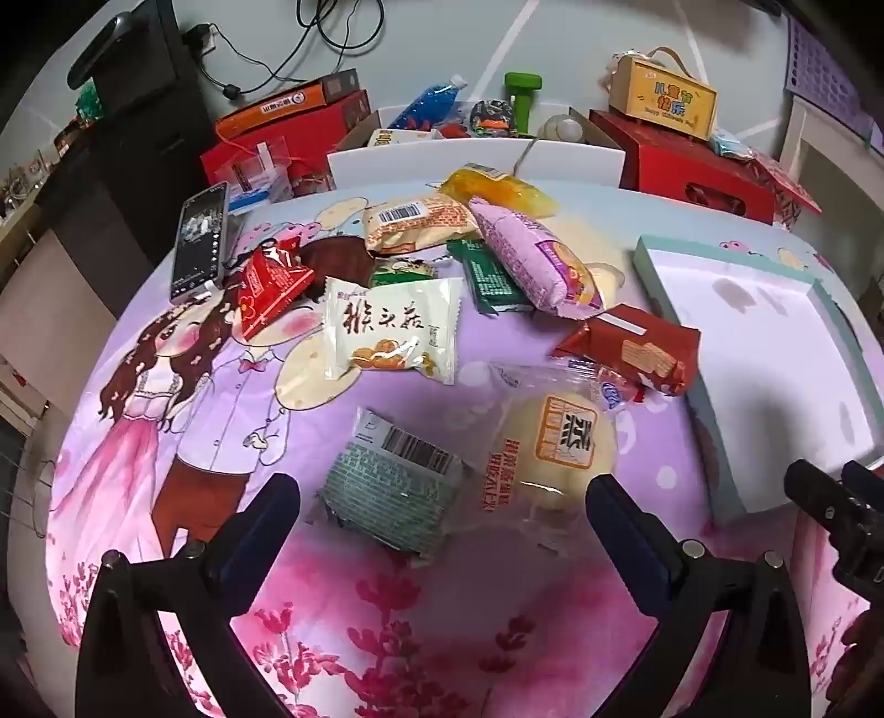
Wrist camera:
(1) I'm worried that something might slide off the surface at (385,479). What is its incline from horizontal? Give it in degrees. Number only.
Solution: 3
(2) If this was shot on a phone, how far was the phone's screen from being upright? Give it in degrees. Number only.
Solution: 53
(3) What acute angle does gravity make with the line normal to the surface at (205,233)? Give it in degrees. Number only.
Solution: 21
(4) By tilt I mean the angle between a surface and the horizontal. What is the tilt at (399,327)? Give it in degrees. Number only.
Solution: 24
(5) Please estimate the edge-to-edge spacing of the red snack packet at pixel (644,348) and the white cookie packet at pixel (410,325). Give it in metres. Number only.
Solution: 0.057
